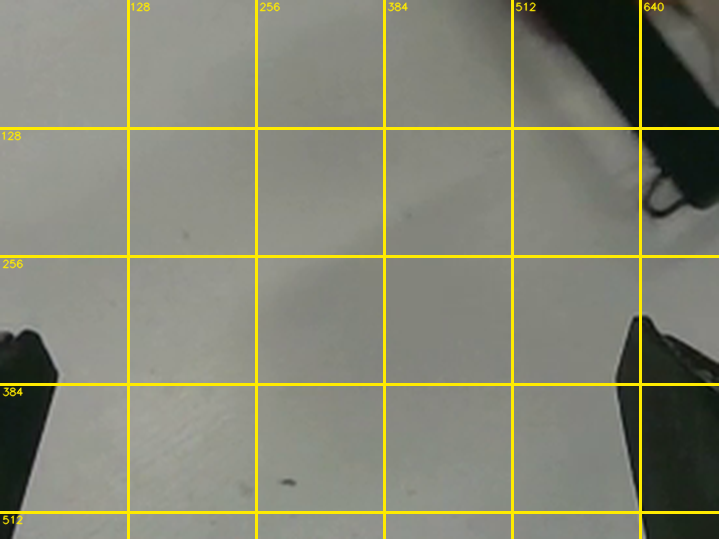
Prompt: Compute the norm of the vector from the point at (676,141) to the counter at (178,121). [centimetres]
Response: 22.7 centimeters

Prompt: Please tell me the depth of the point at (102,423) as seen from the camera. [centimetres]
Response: 37.2 centimeters

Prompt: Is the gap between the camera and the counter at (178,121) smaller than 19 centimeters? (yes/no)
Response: no

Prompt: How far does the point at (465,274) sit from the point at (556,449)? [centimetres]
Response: 8.5 centimeters

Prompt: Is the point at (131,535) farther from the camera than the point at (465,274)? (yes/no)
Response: no

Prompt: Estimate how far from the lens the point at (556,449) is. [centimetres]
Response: 43.2 centimeters

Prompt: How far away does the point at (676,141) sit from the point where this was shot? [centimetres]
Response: 46.8 centimeters

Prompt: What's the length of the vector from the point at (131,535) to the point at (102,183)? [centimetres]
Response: 13.9 centimeters

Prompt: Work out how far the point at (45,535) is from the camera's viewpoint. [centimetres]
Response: 35.1 centimeters

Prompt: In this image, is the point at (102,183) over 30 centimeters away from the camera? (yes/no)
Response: yes

